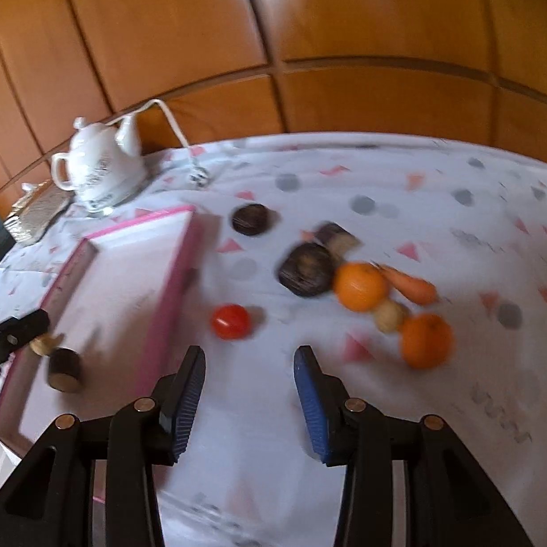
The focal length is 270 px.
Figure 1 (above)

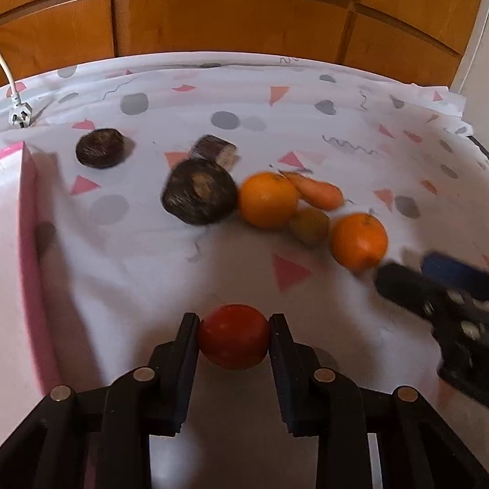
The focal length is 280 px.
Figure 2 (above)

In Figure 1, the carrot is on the right.
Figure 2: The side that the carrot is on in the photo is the right.
